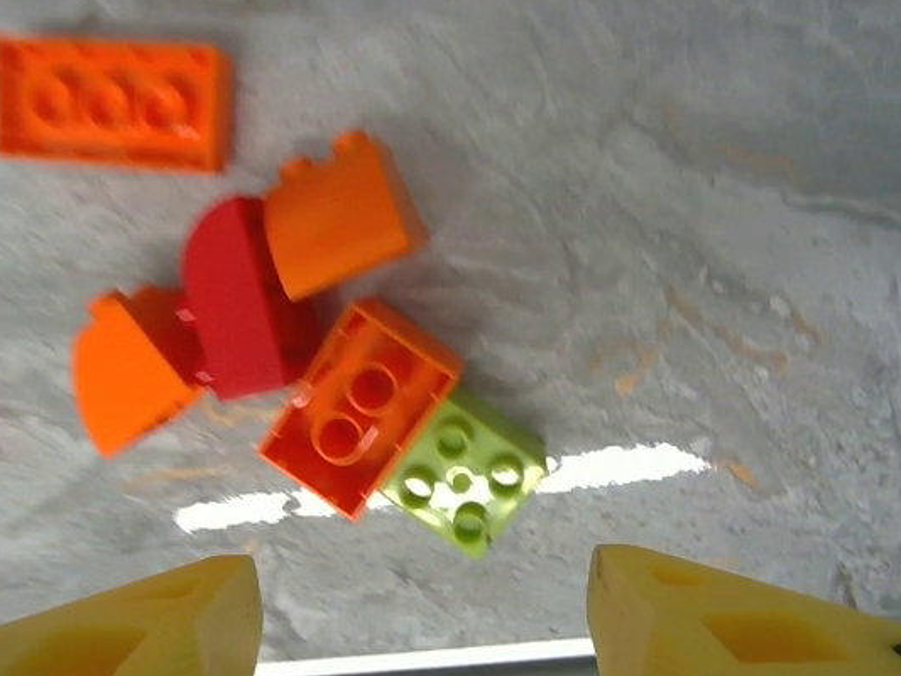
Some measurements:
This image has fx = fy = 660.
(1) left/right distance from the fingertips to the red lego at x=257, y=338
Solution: 38 mm left
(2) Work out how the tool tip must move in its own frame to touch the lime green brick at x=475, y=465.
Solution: 14 mm right; 29 mm down; 66 mm forward
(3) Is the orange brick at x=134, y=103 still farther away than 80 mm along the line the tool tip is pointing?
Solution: yes
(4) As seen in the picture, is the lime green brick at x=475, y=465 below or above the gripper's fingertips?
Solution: above
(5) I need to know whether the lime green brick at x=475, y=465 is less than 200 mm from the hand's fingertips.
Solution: yes
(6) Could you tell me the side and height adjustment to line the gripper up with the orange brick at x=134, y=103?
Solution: 75 mm left; 53 mm up
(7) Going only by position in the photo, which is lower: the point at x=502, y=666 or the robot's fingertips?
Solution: the point at x=502, y=666
